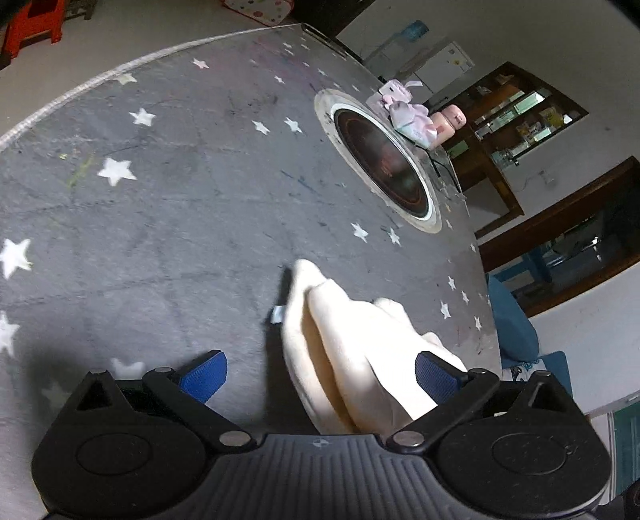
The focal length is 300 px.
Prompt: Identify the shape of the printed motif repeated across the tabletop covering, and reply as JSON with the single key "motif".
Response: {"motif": "star"}

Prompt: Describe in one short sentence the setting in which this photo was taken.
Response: It was taken indoors, in a room with pale walls and wood-framed openings.

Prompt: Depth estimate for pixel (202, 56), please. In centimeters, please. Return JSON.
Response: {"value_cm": 26.4}

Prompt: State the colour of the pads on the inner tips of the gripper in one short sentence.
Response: The pads on the gripper tips are blue.

